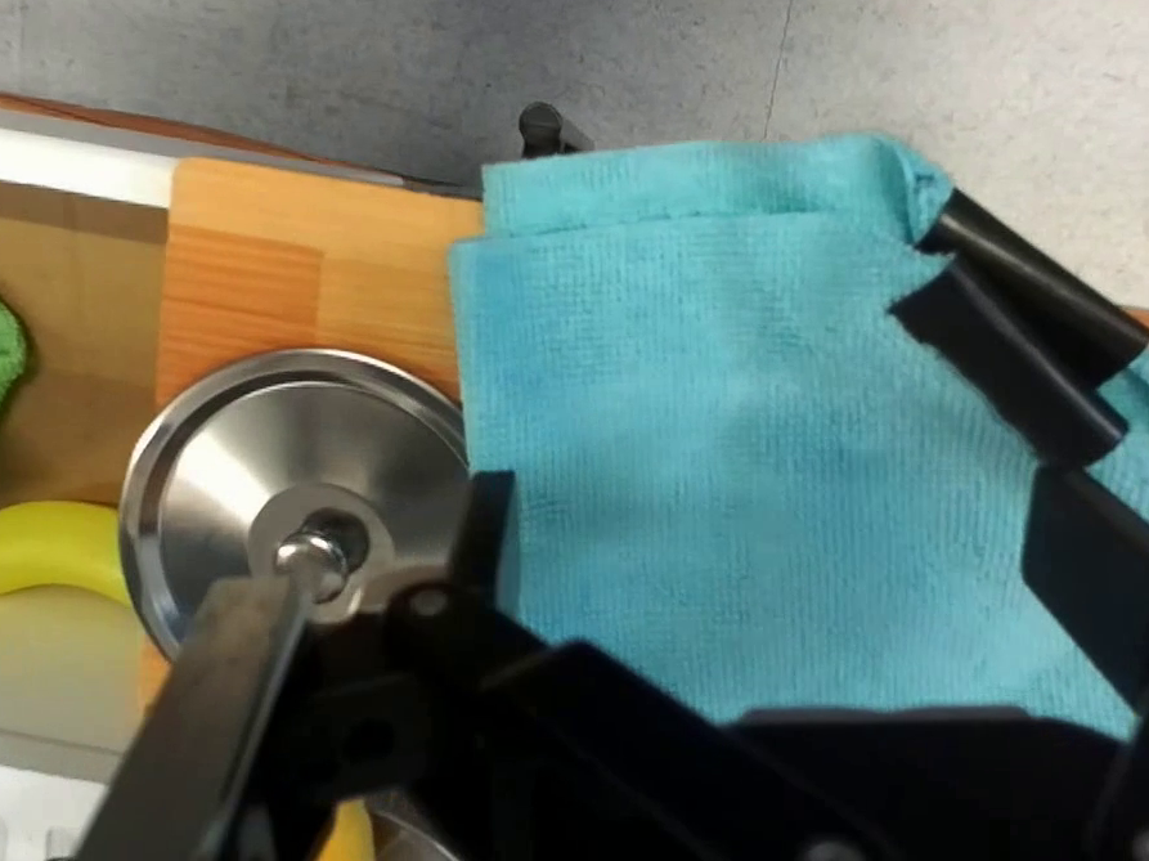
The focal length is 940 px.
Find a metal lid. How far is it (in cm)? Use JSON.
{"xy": [295, 470], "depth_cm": 23.1}
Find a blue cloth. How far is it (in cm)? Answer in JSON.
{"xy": [758, 453], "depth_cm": 22.2}
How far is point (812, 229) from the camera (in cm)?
21.7
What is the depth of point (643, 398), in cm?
22.3
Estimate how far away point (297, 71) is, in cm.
81.7
